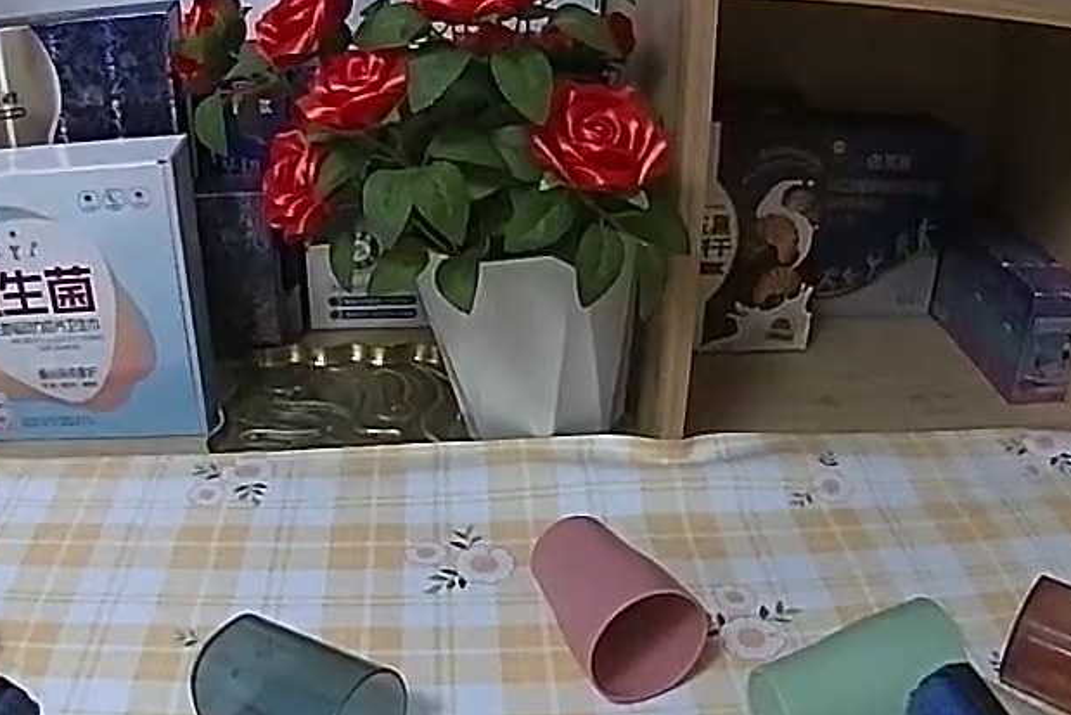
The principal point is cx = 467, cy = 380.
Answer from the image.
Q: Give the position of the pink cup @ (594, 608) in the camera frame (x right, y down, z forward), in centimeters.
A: (6.7, 12.5, 54.8)
